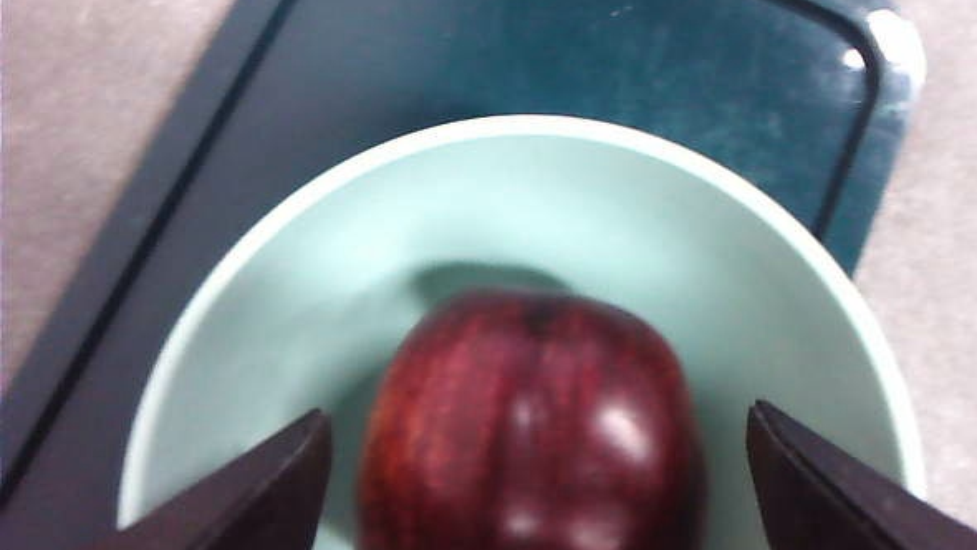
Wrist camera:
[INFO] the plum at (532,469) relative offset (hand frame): 0.3 centimeters to the left, 0.5 centimeters down and 0.5 centimeters back.
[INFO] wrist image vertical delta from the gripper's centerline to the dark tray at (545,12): 5.9 centimeters up.
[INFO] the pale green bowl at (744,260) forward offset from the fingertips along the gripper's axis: 2.7 centimeters.
